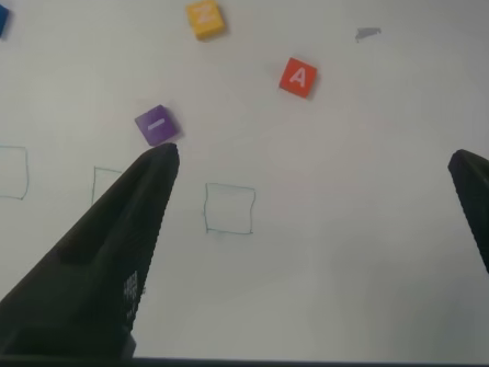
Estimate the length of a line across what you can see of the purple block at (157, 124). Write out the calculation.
True span ≈ 3.0 cm
Opposite edges: (143, 133), (170, 117)
Span in pixels = √((170 - 143)² + (133 - 117)²) = 31 px
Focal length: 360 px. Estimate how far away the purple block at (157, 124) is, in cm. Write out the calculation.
Distance from the camera = focal length × true span / span in pixels = 360 × 3.0 / 31 = 34.8 cm
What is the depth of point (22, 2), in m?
0.345
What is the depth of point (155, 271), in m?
0.357
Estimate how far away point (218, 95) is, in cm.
36.3
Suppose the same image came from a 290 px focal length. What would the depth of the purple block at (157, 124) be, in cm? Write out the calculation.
Distance from the camera = focal length × true span / span in pixels = 290 × 3.0 / 31 = 28.1 cm
